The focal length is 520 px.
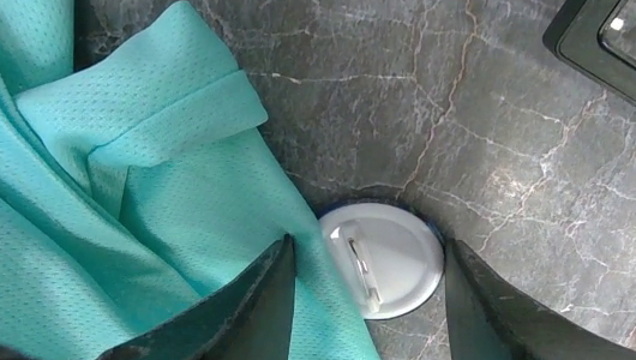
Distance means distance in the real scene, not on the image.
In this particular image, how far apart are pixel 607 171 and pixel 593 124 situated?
15 millimetres

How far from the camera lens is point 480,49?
0.12m

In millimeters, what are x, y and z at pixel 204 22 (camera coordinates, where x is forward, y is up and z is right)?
(121, 36, -25)

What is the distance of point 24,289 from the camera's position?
122 millimetres

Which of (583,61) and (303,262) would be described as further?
(303,262)

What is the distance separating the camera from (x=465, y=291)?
0.358 ft

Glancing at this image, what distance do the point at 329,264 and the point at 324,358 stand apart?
0.03 metres

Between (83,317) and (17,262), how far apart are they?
20 millimetres

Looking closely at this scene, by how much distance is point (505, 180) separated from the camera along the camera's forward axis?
0.14 metres

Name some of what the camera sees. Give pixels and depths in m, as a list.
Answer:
- table (437, 40): 0.122 m
- white brooch (383, 259): 0.151 m

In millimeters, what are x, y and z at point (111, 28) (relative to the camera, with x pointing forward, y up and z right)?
(131, 37, -49)

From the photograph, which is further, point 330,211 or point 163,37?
point 330,211

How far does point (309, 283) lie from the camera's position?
0.14 m

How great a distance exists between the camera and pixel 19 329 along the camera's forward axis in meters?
0.12

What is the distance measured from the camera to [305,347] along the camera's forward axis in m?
0.15

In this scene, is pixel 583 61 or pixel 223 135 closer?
pixel 583 61

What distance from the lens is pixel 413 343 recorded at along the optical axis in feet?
0.54
